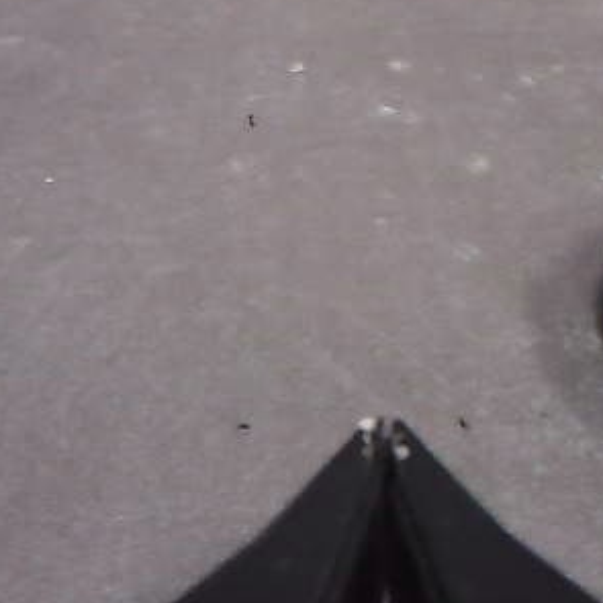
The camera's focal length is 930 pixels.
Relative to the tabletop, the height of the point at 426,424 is 0.0 centimeters.
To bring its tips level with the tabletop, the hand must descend 12.1 centimeters.
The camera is 21.2 centimeters above the tabletop.
